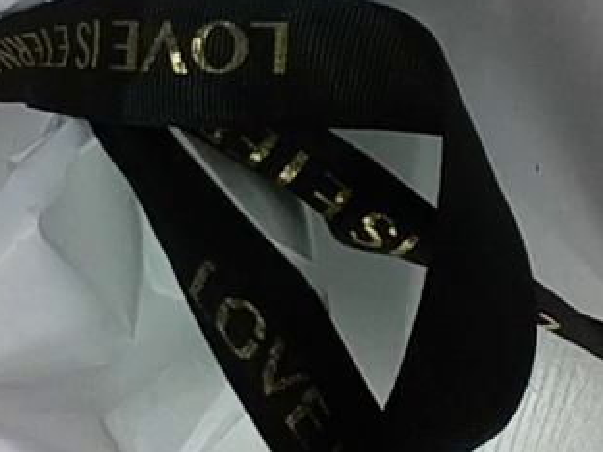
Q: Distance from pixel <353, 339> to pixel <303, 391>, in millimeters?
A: Straight line: 86 mm.
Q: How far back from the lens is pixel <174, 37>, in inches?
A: Approximately 5 in.
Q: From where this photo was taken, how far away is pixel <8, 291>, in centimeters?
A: Close to 13 cm.
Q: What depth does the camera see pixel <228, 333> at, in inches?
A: Roughly 4 in from the viewpoint.
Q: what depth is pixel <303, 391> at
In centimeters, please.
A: Estimated at 10 cm.
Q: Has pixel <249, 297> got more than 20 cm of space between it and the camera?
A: No
